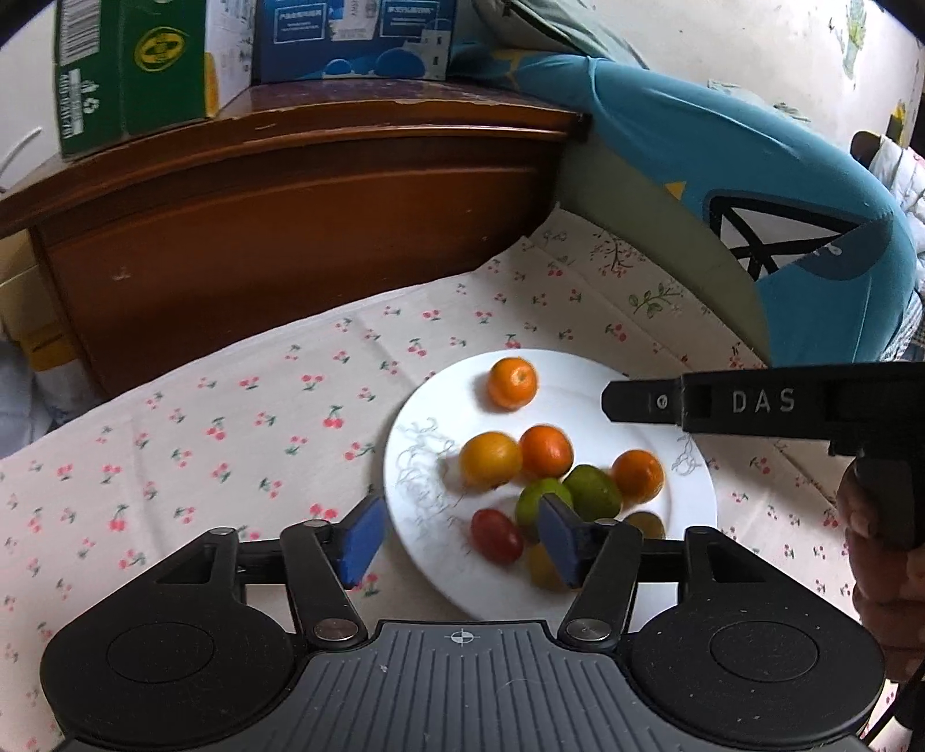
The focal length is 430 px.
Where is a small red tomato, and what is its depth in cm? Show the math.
Location: (496, 536)
Edges: (480, 552), (511, 521)
Apparent size = √((511 − 480)² + (552 − 521)²) = 44 px
Actual size ≈ 2.2 cm
Distance = focal length × actual size / apparent size = 430 × 2.2 / 44 = 21.5 cm
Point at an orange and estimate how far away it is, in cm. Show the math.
Location: (512, 377)
Edges: (512, 357), (512, 409)
Apparent size = 409 − 357 = 52 px
Actual size ≈ 3.3 cm
Distance = focal length × actual size / apparent size = 430 × 3.3 / 52 = 27.3 cm
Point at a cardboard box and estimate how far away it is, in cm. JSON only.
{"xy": [322, 45], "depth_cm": 36.3}
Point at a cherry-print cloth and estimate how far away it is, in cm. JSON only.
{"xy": [265, 434], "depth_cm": 24.7}
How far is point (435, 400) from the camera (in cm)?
27.2
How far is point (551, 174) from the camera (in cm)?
36.8
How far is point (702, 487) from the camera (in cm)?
24.6
